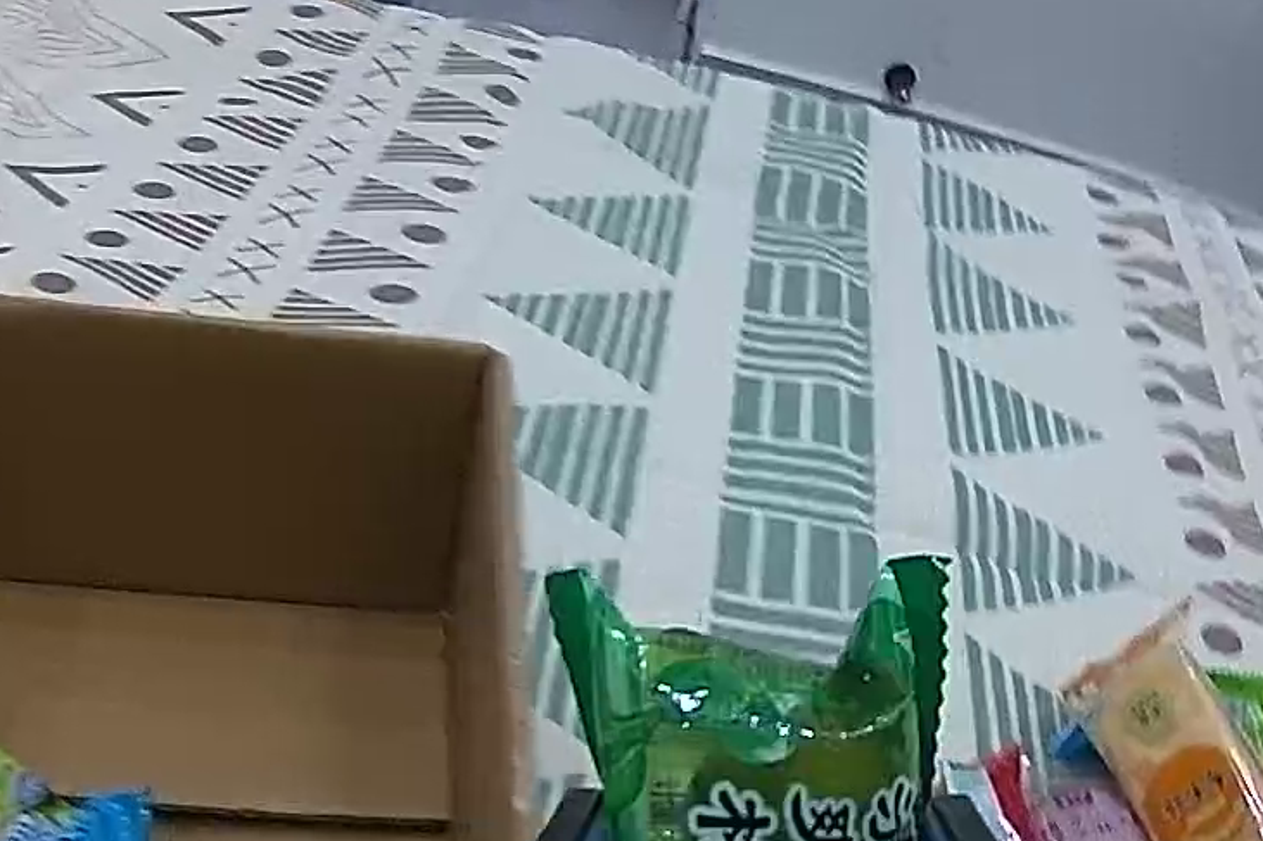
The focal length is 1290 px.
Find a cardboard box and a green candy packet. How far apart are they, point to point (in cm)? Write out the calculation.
Cardboard box: at (203, 560), depth: about 32.0 cm
Green candy packet: at (761, 786), depth: about 13.2 cm
Difference in the image plane: about 15.1 cm
Depth difference = 32.0 - 13.2 = 18.8 cm
Straight-line distance = sqrt(difference in the image plane^2 + depth difference^2) = sqrt(15.1^2 + 18.8^2) = 24.1 cm
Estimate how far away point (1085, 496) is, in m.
0.495
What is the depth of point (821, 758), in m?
0.132
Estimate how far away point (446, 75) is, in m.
0.614
